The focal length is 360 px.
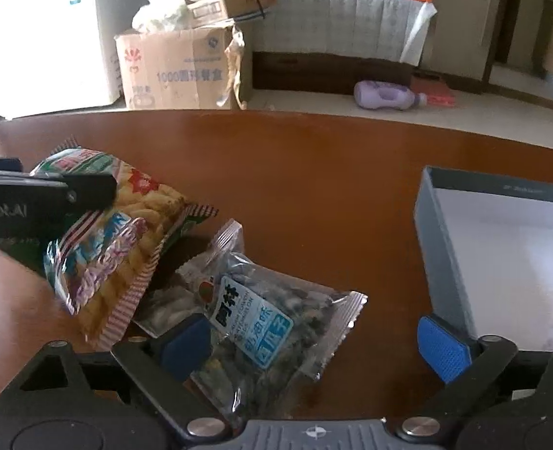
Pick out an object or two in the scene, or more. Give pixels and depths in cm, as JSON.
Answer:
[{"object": "purple bottle", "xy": [384, 95], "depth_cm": 144.9}, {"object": "white fridge", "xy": [54, 9], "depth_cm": 119.1}, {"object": "grey box", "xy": [445, 229], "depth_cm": 17.7}, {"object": "cardboard carton", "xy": [176, 68], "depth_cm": 124.4}]

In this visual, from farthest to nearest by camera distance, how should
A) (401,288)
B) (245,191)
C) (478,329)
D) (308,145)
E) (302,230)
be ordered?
(308,145) > (245,191) > (302,230) > (401,288) > (478,329)

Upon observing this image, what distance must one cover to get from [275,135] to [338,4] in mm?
1341

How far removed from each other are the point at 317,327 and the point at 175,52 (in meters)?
1.32

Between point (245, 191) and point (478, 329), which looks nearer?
point (478, 329)

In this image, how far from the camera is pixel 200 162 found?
11.96 inches

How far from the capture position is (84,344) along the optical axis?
174 mm

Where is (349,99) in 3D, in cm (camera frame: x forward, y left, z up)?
(157.0, -32.2, 57.7)

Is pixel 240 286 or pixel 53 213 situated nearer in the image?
pixel 53 213

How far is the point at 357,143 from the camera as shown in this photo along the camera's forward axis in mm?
323

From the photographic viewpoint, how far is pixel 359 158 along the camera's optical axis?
0.30 metres

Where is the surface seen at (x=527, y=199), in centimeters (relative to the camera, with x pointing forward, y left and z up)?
(21.7, -18.0, 2.0)

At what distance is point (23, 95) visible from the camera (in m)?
1.48

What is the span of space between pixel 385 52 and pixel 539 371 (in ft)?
5.43

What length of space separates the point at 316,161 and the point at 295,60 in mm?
1426

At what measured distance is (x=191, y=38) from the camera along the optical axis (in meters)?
1.16

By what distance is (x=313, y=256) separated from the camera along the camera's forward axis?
221 millimetres

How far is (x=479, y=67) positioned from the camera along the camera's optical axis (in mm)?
1740
